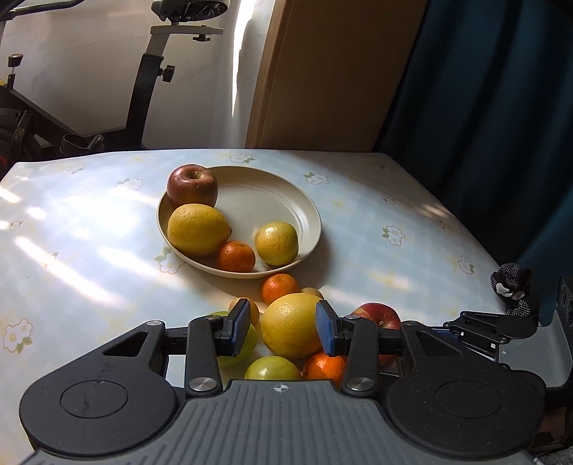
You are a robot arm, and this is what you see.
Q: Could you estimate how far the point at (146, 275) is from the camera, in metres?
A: roughly 0.251 m
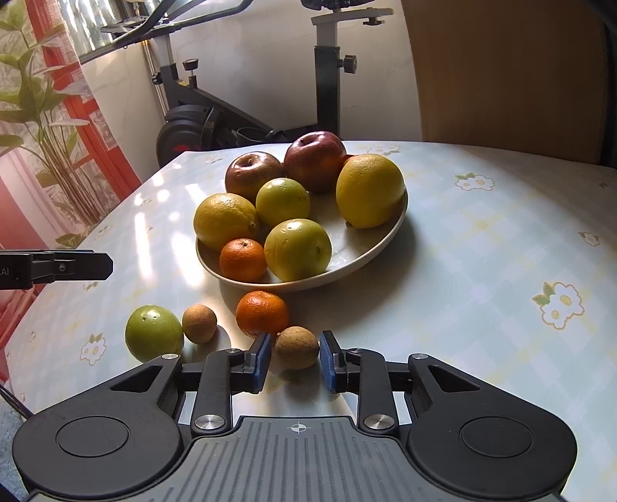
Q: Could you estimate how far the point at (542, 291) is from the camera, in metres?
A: roughly 0.149 m
